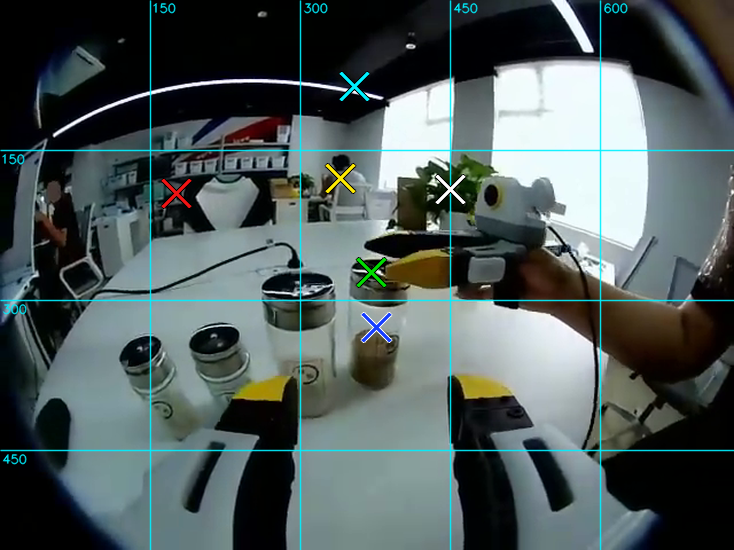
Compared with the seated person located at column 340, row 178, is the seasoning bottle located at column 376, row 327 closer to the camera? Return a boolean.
true
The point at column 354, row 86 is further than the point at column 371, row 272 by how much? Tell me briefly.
Roughly 122.7 inches farther from the camera.
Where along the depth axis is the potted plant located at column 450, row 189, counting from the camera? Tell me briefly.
Roughly 33.9 inches.
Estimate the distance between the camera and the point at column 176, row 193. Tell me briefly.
Maybe 136.5 inches.
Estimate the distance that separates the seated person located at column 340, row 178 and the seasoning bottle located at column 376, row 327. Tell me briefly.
Around 109.8 inches.
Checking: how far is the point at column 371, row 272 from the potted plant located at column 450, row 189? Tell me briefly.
Roughly 31.0 inches.
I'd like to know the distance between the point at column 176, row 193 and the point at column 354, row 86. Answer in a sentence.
My estimate is 160.0 inches.
